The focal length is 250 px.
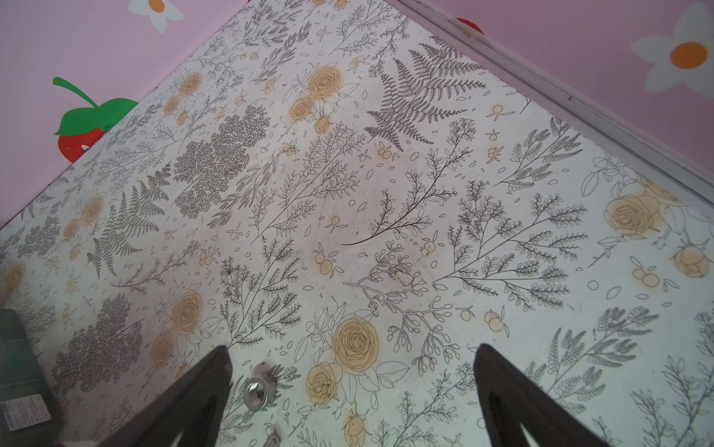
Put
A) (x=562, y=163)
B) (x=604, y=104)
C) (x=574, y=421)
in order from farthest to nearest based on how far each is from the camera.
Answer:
(x=604, y=104) > (x=562, y=163) > (x=574, y=421)

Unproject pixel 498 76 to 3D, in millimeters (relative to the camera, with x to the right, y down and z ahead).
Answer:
(140, -127, 239)

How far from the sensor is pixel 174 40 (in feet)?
1.311

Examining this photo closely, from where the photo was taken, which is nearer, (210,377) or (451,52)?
(210,377)

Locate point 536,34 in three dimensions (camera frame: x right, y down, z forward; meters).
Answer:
(0.185, -0.174, 0.252)

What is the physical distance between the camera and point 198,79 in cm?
37.2

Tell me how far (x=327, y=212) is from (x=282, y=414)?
0.166 metres

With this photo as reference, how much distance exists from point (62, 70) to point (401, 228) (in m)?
0.519

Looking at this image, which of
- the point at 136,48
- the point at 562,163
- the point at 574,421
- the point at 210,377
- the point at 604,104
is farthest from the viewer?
the point at 136,48

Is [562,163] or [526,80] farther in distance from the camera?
[526,80]

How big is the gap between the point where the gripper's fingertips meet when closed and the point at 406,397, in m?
0.124

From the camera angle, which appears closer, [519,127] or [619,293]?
[619,293]

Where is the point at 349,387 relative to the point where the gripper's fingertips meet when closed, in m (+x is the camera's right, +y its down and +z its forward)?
(-0.003, 0.075, 0.104)

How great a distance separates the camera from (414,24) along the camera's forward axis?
0.286 metres

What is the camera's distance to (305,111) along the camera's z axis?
295mm

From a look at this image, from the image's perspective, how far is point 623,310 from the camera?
166mm

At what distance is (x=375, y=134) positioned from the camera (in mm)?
259

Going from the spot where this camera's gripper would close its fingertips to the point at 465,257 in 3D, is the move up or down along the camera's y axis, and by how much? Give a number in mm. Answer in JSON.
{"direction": "up", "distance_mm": 21}

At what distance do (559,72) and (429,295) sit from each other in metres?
0.256

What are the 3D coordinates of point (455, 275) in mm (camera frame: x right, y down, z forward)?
(83, 42, 201)

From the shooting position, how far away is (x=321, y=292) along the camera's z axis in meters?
0.228

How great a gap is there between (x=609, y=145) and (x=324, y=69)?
0.938 feet

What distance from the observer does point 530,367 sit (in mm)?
172

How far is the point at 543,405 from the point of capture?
0.066 m

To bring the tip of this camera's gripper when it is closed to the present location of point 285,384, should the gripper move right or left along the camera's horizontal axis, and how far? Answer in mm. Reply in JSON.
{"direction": "left", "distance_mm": 58}

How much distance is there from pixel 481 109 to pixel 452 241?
12.1 centimetres

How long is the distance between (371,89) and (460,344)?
9.66 inches
